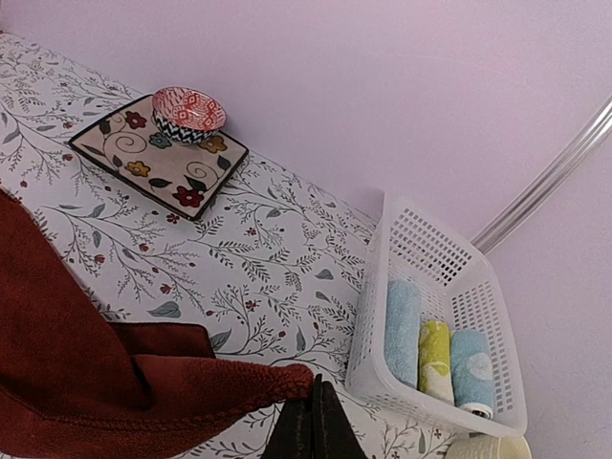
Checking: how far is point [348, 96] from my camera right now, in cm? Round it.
48 cm
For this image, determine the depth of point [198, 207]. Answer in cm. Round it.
39 cm
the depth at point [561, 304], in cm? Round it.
39 cm
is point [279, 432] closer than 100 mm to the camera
yes
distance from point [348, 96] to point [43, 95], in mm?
499 mm
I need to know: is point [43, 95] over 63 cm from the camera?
no
